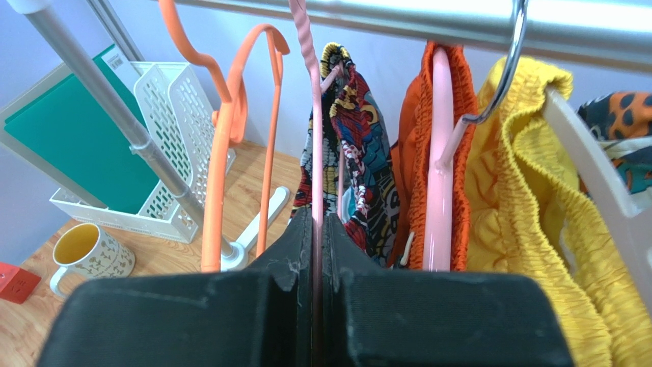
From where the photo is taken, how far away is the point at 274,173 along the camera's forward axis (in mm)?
802

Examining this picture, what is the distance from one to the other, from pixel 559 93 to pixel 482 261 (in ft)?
0.463

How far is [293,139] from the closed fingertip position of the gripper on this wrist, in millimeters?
633

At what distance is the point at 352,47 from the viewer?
0.482 m

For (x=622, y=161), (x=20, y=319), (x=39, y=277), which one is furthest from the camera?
(x=39, y=277)

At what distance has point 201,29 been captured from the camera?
0.644m

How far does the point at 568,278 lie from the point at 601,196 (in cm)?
6.7

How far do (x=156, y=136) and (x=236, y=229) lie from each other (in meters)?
0.258

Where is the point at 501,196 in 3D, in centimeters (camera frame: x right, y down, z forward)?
(13.9, 1.1, 25.1)

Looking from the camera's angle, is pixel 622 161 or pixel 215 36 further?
pixel 215 36

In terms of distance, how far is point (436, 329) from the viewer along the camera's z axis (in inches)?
1.22

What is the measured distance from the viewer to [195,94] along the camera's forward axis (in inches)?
26.75

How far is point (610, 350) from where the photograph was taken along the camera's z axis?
0.189 meters

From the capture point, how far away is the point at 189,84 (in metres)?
0.655

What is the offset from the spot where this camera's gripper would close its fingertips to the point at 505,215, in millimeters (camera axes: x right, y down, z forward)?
(139, 8, 97)

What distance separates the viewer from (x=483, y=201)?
282mm

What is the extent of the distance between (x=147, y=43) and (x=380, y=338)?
90.8 centimetres

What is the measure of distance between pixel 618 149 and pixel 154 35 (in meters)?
0.824

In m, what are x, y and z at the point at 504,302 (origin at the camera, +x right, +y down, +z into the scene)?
(0.018, 0.012, 0.033)

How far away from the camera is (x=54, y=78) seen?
0.586m

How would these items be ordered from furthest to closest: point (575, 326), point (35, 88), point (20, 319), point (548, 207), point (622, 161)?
point (20, 319), point (35, 88), point (548, 207), point (622, 161), point (575, 326)

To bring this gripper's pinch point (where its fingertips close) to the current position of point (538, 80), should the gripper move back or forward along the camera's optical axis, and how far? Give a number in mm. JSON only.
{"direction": "forward", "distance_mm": 63}

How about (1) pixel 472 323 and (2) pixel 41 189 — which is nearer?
(1) pixel 472 323

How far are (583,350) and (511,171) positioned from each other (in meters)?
0.117

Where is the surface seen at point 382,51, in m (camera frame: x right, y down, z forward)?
(0.086, -0.184, 0.461)

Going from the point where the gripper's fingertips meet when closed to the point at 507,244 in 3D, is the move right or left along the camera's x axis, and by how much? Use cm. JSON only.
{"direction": "right", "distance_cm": 14.1}

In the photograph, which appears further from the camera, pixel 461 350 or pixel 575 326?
pixel 575 326
